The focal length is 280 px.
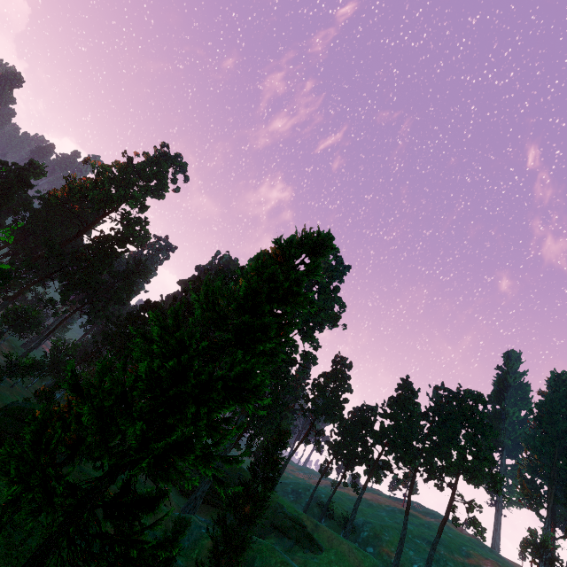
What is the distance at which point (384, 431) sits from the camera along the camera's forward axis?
2014 inches

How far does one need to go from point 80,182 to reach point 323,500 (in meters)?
84.8

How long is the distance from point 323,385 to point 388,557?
31671mm

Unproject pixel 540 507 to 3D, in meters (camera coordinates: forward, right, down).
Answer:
(67.69, 61.45, 53.41)

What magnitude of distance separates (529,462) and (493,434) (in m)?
38.7

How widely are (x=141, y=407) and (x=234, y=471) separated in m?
49.2

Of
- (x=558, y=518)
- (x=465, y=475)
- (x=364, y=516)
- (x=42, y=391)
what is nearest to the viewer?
(x=42, y=391)

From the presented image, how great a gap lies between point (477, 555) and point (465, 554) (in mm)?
2939

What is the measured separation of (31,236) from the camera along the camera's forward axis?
217 ft

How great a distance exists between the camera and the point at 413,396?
56.7m

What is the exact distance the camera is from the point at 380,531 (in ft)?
190

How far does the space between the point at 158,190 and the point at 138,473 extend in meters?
67.3

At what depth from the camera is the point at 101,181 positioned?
5625 centimetres

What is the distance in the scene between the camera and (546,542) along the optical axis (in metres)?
55.7

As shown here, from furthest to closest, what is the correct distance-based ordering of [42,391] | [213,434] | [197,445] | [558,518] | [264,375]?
[558,518] > [42,391] > [264,375] > [213,434] > [197,445]

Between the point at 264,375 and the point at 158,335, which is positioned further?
the point at 264,375

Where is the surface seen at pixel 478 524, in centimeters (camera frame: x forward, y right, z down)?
(4891, 3370, 4149)

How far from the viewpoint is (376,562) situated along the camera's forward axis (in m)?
41.3

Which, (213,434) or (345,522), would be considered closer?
(213,434)

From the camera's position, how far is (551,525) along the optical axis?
6525cm

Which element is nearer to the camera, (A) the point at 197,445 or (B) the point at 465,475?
(A) the point at 197,445

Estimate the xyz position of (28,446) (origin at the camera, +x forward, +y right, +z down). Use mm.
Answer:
(8711, -7826, 4995)

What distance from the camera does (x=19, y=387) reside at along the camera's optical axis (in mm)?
45375
